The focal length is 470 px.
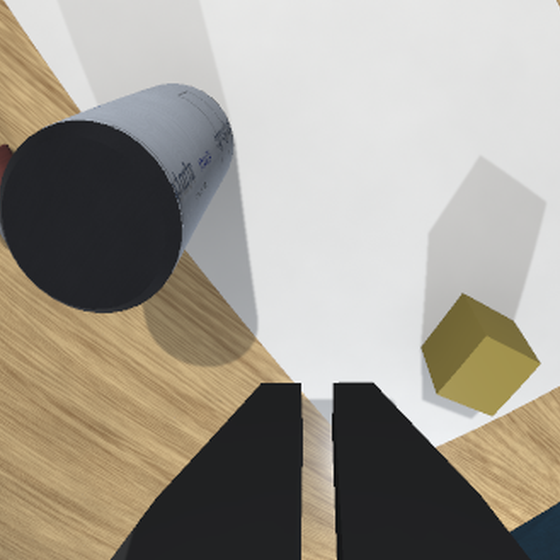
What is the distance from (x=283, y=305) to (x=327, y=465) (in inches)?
6.17

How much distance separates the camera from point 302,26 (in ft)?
0.696

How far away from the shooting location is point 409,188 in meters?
0.250

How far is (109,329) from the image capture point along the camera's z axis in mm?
305

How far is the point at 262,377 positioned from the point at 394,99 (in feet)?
0.646

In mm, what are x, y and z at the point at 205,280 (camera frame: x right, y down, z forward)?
(-45, 0, 284)

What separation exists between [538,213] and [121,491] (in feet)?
1.351

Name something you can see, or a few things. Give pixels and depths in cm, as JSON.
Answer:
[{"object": "block", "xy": [477, 356], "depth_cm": 24.5}, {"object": "can", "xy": [114, 194], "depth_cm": 13.1}]

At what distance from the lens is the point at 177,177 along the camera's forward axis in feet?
0.461

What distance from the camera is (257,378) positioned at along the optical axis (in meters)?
0.319

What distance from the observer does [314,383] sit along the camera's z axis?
12.54 inches

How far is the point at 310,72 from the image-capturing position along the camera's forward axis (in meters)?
0.223

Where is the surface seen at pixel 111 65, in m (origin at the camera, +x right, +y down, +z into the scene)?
(-0.091, -0.114, 0.224)

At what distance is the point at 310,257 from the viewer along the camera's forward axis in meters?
0.273
